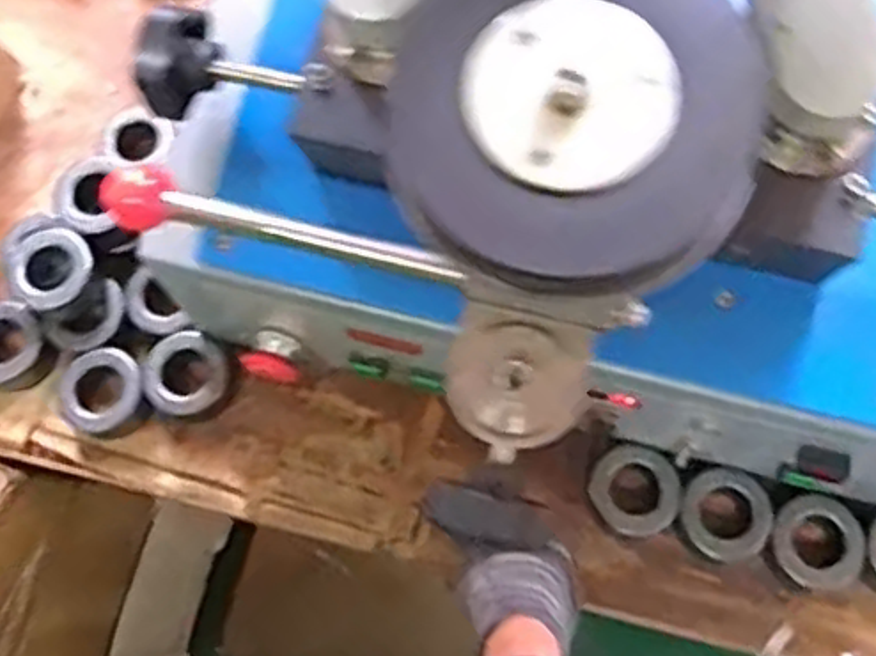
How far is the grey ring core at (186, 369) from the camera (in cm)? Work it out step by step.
Edges: (140, 374), (233, 374)
Physical size ≈ 6.9 cm
Size in the image = 233 - 140 = 93 px
Focal length ≈ 990 px
Distance = focal length × physical size / size in the image = 990 × 6.9 / 93 = 73.5 cm
